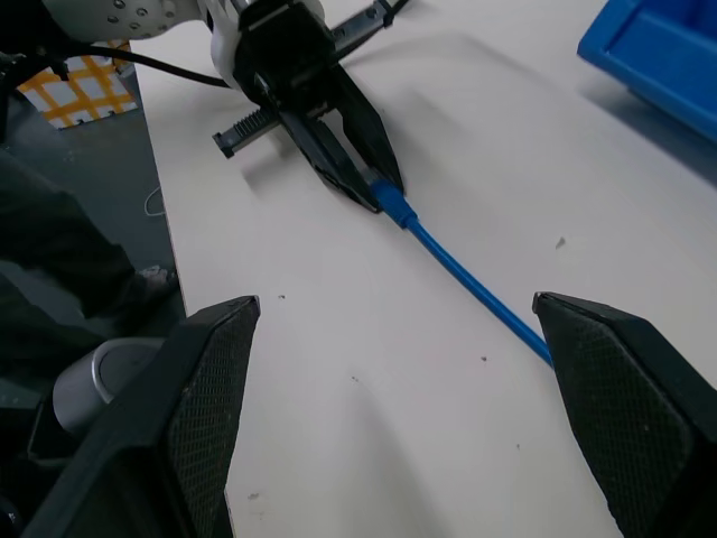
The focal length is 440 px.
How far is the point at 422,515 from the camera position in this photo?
146 millimetres

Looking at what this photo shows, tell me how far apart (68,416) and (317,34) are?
0.34 m

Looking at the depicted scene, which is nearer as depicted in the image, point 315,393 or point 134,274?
point 315,393

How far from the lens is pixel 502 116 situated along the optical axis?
0.791ft

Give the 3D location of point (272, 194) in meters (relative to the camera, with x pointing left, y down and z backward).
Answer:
(0.045, -0.041, -0.245)

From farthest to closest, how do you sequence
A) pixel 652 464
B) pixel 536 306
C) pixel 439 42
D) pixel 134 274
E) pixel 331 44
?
pixel 134 274 > pixel 439 42 > pixel 331 44 > pixel 536 306 > pixel 652 464

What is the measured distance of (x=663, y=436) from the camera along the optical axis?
61 mm

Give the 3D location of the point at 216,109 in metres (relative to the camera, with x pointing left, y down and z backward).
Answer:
(0.094, -0.110, -0.303)

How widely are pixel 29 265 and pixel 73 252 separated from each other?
3.29 inches

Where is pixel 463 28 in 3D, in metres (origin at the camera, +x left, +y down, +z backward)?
(-0.074, -0.162, -0.295)

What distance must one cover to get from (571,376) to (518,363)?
0.08 metres

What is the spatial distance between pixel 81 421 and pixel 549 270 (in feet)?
1.19

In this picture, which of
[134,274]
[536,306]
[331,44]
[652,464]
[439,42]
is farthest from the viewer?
[134,274]

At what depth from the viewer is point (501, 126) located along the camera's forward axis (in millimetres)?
237

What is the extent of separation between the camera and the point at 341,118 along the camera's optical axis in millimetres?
263

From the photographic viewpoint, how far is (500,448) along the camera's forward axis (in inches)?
5.95

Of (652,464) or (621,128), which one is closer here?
(652,464)

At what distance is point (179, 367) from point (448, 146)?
203 millimetres

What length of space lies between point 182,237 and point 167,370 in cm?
19.3

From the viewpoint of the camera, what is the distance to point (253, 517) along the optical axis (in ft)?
0.51

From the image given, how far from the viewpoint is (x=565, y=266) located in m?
0.18

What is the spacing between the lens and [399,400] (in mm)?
169
